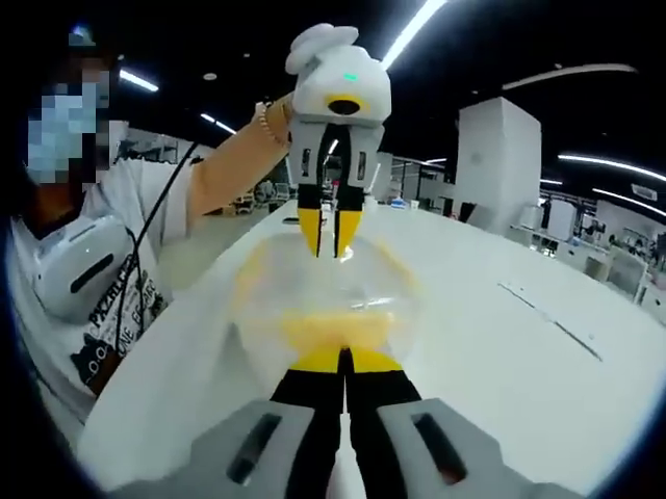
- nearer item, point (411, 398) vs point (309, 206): Point (411, 398)
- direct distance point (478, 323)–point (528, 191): 3417 mm
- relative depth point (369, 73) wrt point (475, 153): -2586 mm
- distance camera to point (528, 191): 2311 mm
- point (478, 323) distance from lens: 248 mm
